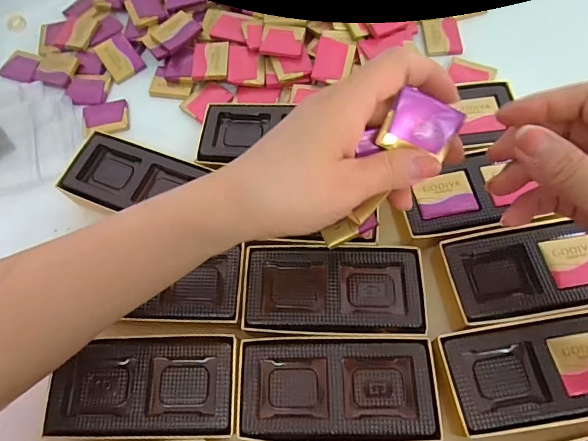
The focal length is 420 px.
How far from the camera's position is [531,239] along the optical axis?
273 millimetres

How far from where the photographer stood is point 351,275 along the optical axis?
0.905ft

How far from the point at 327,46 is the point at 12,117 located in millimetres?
294

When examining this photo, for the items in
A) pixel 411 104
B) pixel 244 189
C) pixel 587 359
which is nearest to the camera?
pixel 244 189

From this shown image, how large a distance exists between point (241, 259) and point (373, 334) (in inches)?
3.85

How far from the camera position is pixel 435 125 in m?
0.222

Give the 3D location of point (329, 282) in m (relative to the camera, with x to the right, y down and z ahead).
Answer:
(0.023, 0.040, 0.268)

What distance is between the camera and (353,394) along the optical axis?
0.807ft

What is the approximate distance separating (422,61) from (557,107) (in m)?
0.069

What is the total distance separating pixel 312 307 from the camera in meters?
0.268

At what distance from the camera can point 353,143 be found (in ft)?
0.676

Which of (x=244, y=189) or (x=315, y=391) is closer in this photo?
(x=244, y=189)

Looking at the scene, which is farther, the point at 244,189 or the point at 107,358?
the point at 107,358

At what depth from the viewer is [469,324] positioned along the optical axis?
0.252 meters

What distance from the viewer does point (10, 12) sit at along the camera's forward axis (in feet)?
1.413

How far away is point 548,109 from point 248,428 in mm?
233

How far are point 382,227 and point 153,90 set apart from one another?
24.0 cm

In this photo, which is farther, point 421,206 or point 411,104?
point 421,206

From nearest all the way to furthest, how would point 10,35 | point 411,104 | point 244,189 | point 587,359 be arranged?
point 244,189 < point 411,104 < point 587,359 < point 10,35

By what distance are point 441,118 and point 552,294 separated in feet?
0.437

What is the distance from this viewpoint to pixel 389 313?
26.2cm

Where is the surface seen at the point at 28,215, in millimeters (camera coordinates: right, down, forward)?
(-221, -4, 346)

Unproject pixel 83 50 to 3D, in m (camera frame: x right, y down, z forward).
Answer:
(-0.201, -0.163, 0.398)
